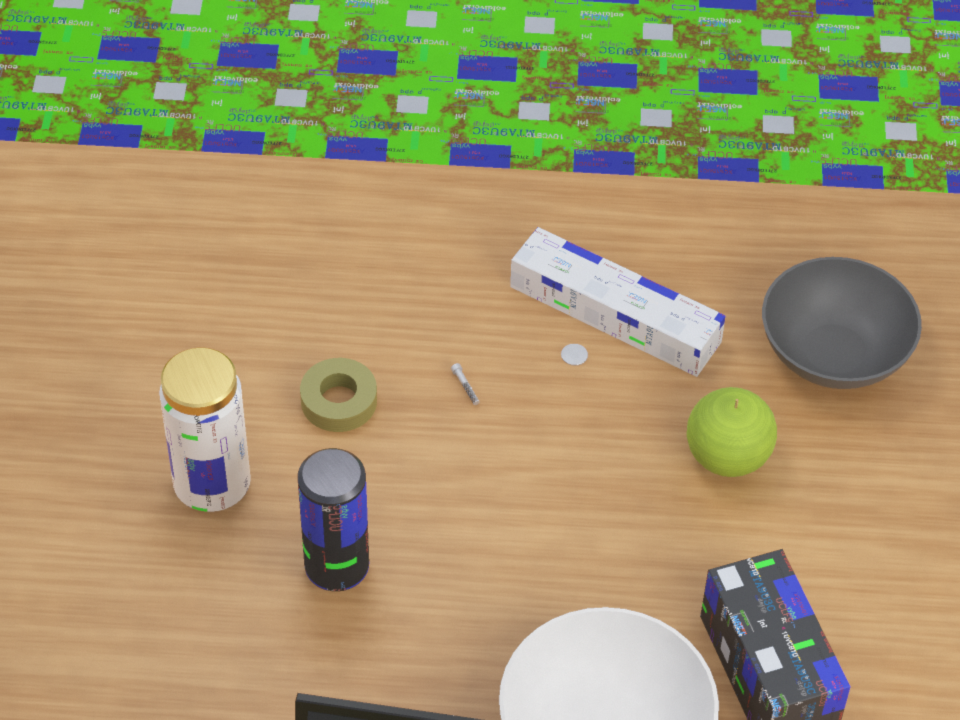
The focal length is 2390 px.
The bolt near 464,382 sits 2.06 m from the camera.
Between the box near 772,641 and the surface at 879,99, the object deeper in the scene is the surface at 879,99.
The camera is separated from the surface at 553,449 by 2.03 m.
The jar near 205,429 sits 1.89 m from the camera.
